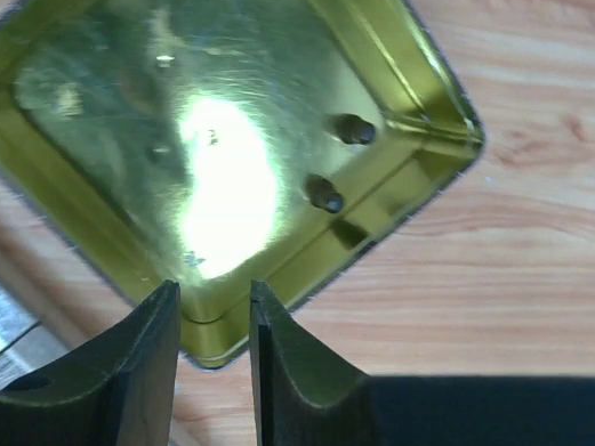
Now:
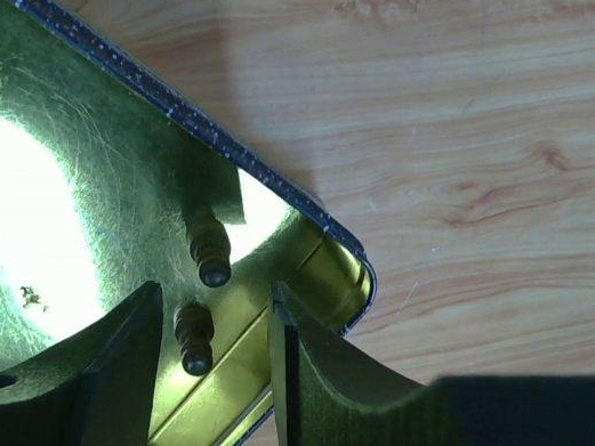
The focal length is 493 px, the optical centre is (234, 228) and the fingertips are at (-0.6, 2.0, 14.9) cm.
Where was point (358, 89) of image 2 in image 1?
[465, 46]
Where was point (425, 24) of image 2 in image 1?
[514, 14]
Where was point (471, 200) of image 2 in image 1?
[519, 146]
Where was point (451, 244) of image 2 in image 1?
[500, 177]
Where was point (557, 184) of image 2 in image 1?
[575, 149]
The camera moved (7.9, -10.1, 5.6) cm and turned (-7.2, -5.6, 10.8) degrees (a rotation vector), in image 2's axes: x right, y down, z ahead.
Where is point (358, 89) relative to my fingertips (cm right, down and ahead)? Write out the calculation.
Match in image 1: (465, 46)
Lens distortion: small
Without the rotation = (465, 46) rotated by (7.2, 5.6, -10.8) degrees = (494, -91)
Parallax in y = -91 − 89 = -180 px
Pixels from centre = -91 − 228 = -319 px
Depth = (focal length × move down − pixels from centre × move ahead) ÷ parallax = (493 × (-10.1) − (-319) × 5.6) ÷ (-180) = (-4979.3 − (-1786.4)) ÷ (-180) = -3192.9 ÷ (-180) = 17.7 cm
Right of the camera = (x − centre x) × depth ÷ focal length = (358 − 234) × 17.7 ÷ 493 = 4.5 cm
Down from the camera = (y − centre y) × depth ÷ focal length = (89 − 228) × 17.7 ÷ 493 = -5.0 cm
Offset = (right, down, depth) − fingertips = (4.5, -5.0, 17.7) − (-0.6, 2.0, 14.9) = (5.1, -7.0, 2.8) cm
Between the fingers? no
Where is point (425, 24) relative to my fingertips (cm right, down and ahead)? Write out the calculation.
Match in image 1: (514, 14)
Lens distortion: small
Without the rotation = (514, 14) rotated by (7.2, 5.6, -10.8) degrees = (547, -143)
Parallax in y = -143 − 24 = -167 px
Pixels from centre = -143 − 228 = -371 px
Depth = (focal length × move down − pixels from centre × move ahead) ÷ parallax = (493 × (-10.1) − (-371) × 5.6) ÷ (-167) = (-4979.3 − (-2077.6)) ÷ (-167) = -2901.7 ÷ (-167) = 17.4 cm
Right of the camera = (x − centre x) × depth ÷ focal length = (425 − 234) × 17.4 ÷ 493 = 6.7 cm
Down from the camera = (y − centre y) × depth ÷ focal length = (24 − 228) × 17.4 ÷ 493 = -7.2 cm
Offset = (right, down, depth) − fingertips = (6.7, -7.2, 17.4) − (-0.6, 2.0, 14.9) = (7.3, -9.2, 2.5) cm
Between the fingers? no
